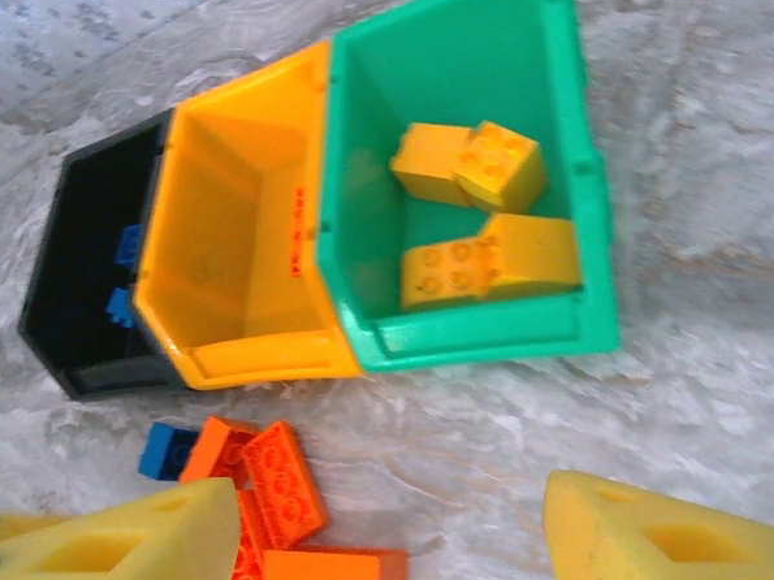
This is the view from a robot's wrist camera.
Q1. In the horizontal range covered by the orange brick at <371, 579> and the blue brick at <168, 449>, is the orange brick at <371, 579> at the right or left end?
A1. right

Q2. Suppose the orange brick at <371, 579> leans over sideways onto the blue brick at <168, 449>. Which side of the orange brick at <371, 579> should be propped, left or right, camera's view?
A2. left

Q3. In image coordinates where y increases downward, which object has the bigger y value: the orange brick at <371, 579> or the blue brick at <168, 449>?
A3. the orange brick

